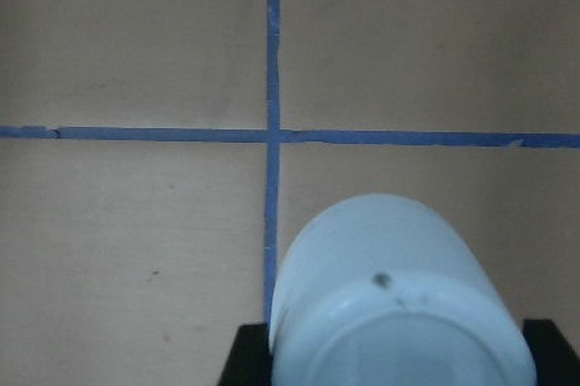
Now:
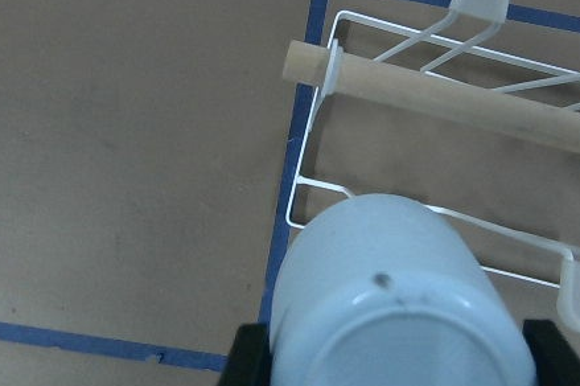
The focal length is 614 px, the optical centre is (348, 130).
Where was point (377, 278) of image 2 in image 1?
moved
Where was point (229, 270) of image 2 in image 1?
[568, 63]
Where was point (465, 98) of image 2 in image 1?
out of view
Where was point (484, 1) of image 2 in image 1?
out of view
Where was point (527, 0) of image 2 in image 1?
out of view
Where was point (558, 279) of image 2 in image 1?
out of view
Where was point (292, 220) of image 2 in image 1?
out of view
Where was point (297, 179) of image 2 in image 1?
out of view
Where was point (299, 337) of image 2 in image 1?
moved
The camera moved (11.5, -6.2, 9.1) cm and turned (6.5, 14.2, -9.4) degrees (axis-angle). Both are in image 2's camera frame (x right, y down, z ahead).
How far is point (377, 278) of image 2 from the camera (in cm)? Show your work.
Same point in image 1: it moved, so can't triangulate
Depth ~ 12.8 cm
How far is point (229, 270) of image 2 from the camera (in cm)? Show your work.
Same point in image 1: (568, 63)
Lens distortion: small
Corrected for the turn = (568, 63) rotated by (-6.5, -14.2, 9.4) degrees = (409, 157)
Shift in x = 409 - 229 = 180 px
Pixels from centre = 409 - 348 = 61 px
Depth = (focal length * move right - pixels from centre * move ahead) / shift = (614 * 11.5 - 61 * 9.1) / 180 = (7061 - 555.1) / 180 = 6505.9 / 180 = 36.1 cm
